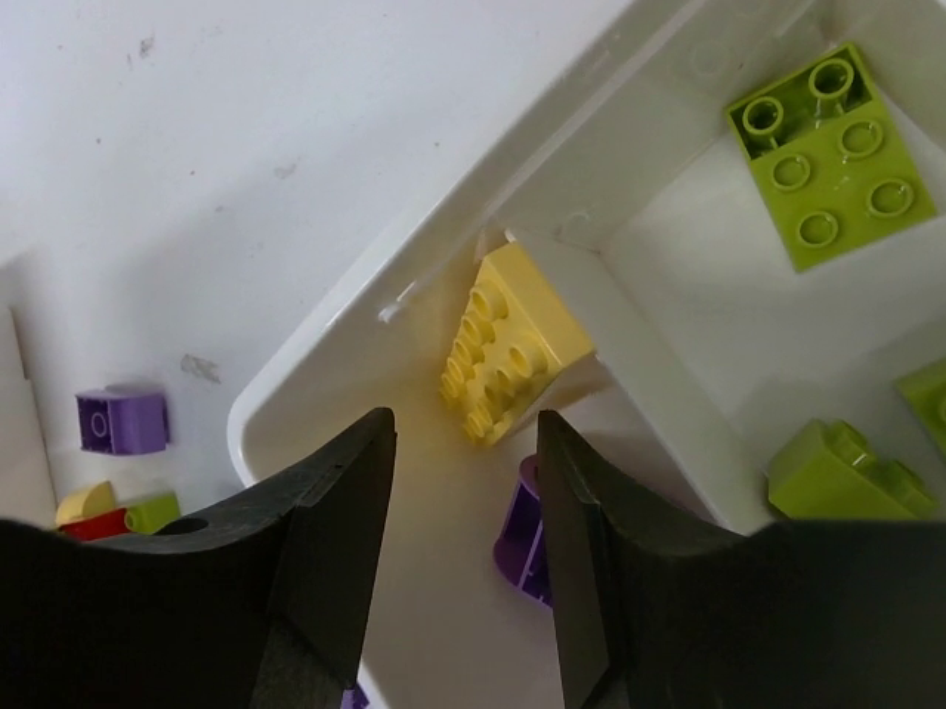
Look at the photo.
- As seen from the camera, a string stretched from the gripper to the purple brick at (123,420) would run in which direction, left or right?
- left
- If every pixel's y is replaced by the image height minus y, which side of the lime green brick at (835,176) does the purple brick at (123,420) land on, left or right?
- left
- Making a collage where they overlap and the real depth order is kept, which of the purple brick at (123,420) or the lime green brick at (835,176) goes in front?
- the lime green brick
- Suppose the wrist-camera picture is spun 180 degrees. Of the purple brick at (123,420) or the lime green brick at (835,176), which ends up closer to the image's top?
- the purple brick
